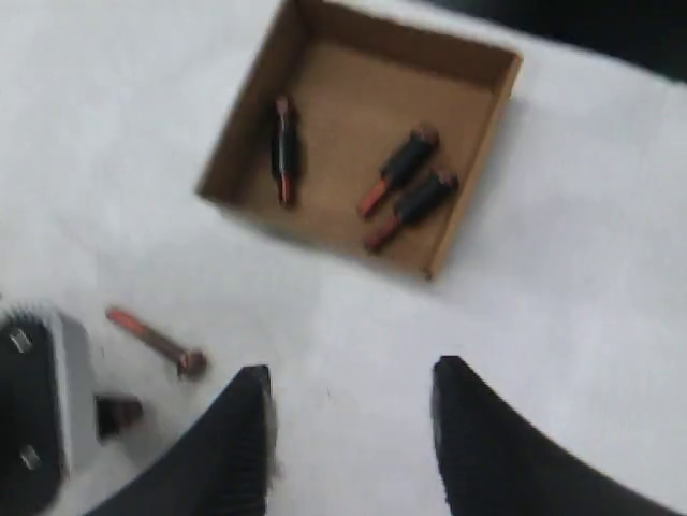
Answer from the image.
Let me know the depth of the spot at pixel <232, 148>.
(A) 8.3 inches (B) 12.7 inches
B
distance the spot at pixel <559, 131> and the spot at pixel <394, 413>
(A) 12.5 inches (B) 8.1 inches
B
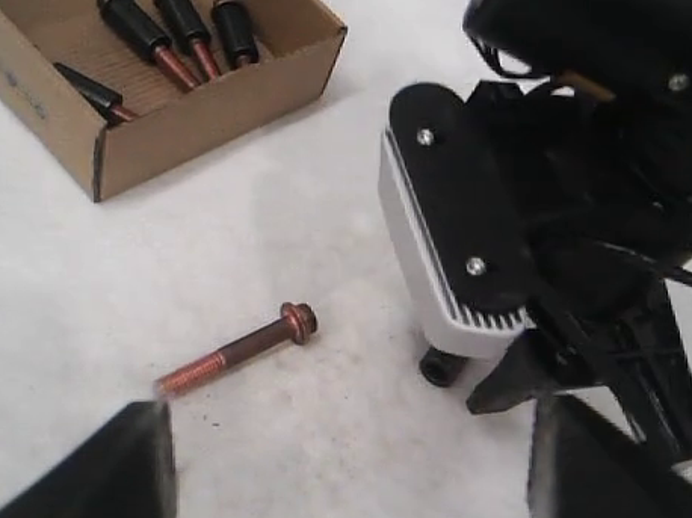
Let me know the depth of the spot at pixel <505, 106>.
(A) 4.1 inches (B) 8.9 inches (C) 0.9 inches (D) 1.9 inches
B
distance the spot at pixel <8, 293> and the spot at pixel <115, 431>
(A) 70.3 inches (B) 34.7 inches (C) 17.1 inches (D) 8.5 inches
D
